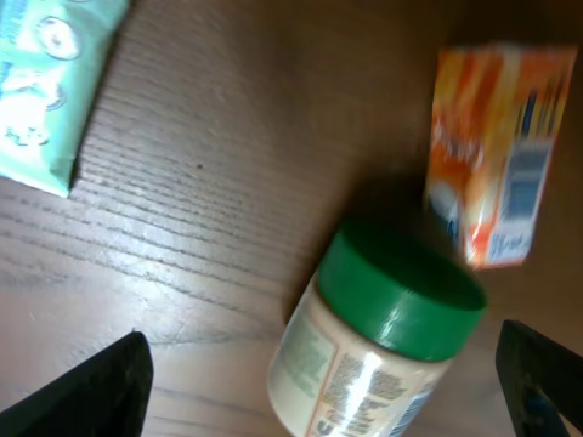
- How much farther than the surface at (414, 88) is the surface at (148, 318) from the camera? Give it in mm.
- About 35 millimetres.
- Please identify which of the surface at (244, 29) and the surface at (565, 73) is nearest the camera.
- The surface at (565, 73).
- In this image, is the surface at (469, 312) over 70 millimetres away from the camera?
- Yes.
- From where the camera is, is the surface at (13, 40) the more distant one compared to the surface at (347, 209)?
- No.
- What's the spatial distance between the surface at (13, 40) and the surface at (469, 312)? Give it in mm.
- About 172 millimetres.
